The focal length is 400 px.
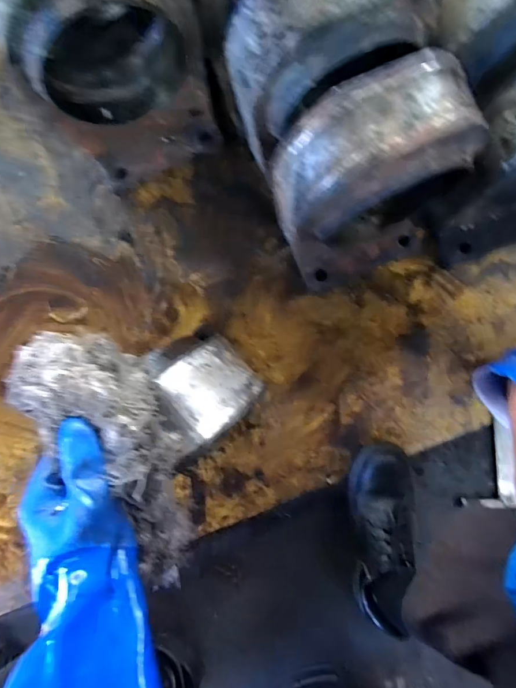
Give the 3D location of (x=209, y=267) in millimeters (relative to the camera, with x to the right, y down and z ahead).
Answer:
(-81, -130, 686)

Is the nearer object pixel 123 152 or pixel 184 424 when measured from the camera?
pixel 184 424

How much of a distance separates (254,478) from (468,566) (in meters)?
0.334

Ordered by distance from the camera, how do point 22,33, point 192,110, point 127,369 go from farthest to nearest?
point 192,110, point 22,33, point 127,369

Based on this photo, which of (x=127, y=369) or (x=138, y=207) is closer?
(x=127, y=369)

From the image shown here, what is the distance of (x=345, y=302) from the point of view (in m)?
0.681

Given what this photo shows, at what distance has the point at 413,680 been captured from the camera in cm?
68.2

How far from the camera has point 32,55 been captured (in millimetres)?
440

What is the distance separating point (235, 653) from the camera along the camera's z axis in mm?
661

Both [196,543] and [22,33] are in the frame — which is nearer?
[22,33]

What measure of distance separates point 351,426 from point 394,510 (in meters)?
0.142

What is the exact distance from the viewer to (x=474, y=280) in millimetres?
688

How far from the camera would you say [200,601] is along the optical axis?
66.4cm

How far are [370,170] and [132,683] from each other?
1.454 ft

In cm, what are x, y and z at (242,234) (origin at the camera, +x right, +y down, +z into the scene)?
(-2.6, -18.4, 67.8)

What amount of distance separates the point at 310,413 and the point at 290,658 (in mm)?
410

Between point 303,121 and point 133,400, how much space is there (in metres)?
0.311

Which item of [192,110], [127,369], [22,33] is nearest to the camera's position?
[127,369]

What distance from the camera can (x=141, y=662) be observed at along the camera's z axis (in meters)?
0.270

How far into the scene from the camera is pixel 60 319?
704mm

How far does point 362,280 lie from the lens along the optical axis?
2.212 feet

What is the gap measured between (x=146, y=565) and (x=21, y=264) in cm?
60.6

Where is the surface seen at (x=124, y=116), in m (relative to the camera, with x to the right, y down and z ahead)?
(-0.182, -0.310, 0.558)
